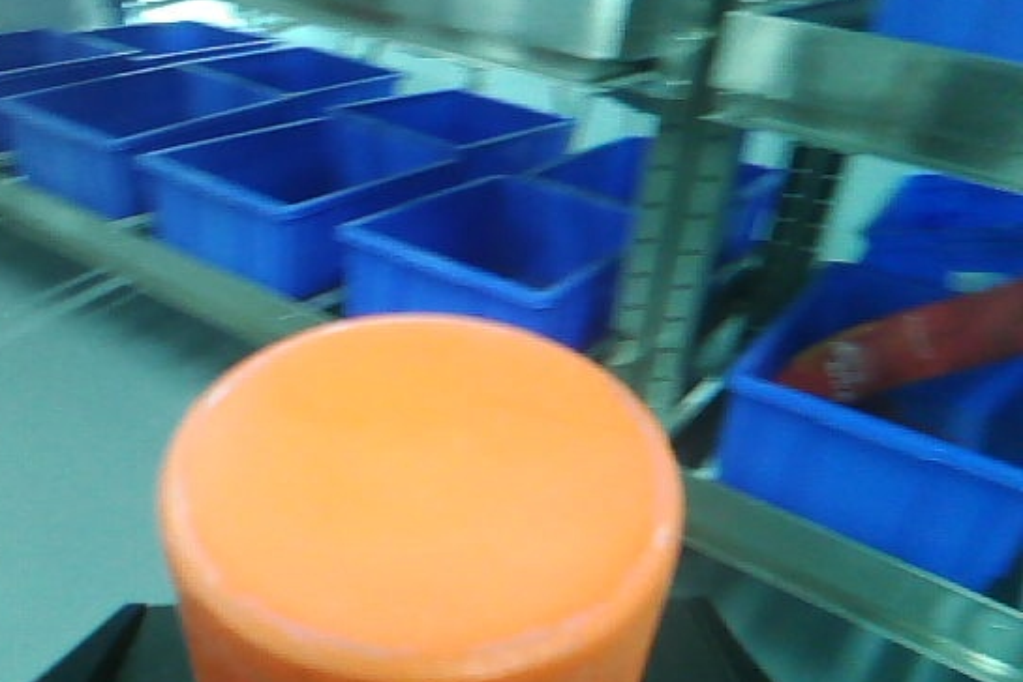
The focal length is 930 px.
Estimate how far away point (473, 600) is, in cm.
8.1
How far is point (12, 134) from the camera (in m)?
1.916
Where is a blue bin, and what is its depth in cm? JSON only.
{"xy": [520, 250], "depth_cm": 165.3}
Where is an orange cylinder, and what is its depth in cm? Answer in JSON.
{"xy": [419, 511], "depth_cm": 8.9}
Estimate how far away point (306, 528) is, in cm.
8.7
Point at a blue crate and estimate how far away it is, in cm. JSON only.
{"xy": [254, 203], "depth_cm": 147.4}
